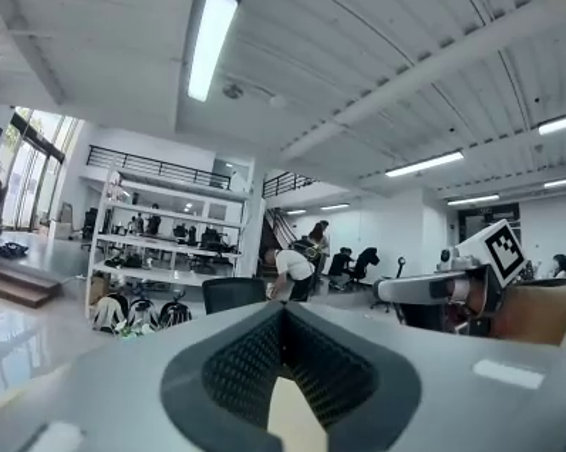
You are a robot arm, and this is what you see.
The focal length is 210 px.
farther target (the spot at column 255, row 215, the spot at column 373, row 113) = The spot at column 255, row 215
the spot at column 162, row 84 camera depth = 1.97 m
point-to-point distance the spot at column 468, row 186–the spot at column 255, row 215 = 4.72 m
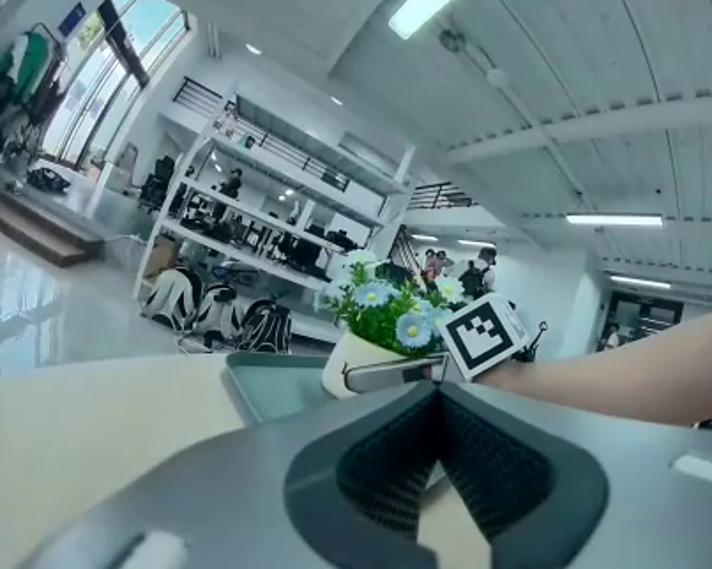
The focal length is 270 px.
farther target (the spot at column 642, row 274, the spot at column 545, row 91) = The spot at column 642, row 274
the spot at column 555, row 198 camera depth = 2.94 m
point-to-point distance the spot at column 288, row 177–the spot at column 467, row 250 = 3.84 m
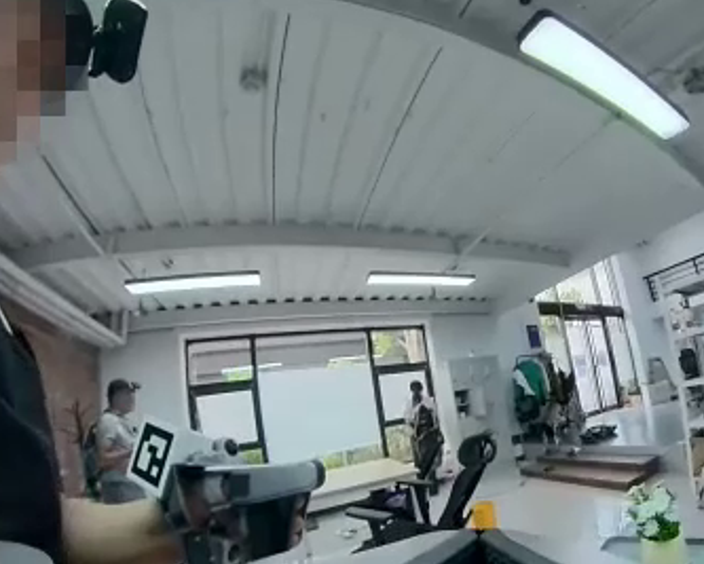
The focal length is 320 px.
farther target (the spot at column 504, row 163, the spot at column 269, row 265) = The spot at column 269, row 265
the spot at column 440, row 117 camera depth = 1.91 m
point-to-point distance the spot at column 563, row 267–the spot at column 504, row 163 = 2.01 m
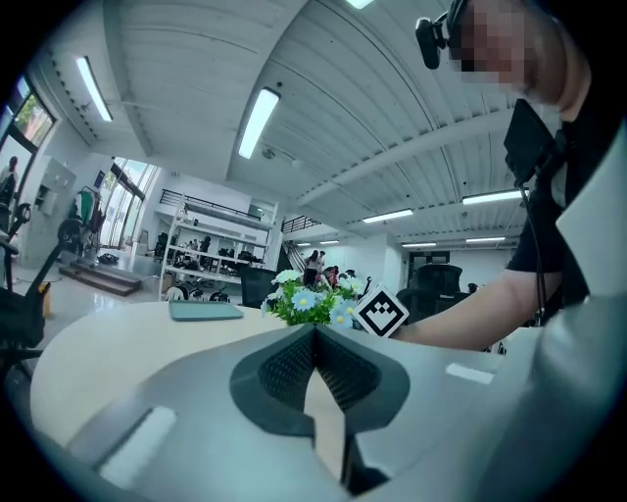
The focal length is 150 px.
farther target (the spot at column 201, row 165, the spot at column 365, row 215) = The spot at column 365, row 215
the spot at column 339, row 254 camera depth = 5.36 m
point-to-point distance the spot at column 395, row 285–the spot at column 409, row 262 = 1.23 m
